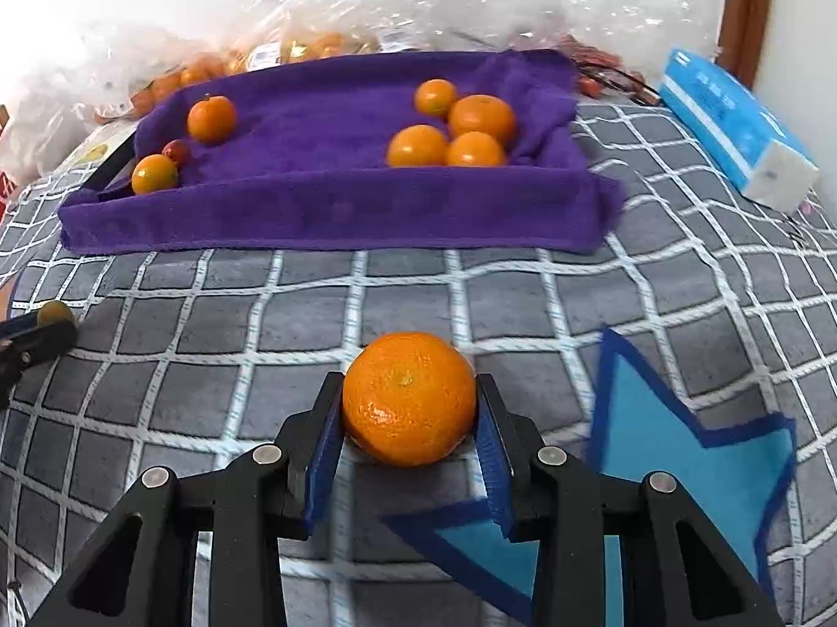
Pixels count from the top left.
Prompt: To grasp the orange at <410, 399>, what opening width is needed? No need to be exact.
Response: 4 cm.

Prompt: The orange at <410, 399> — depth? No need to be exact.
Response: 10 cm.

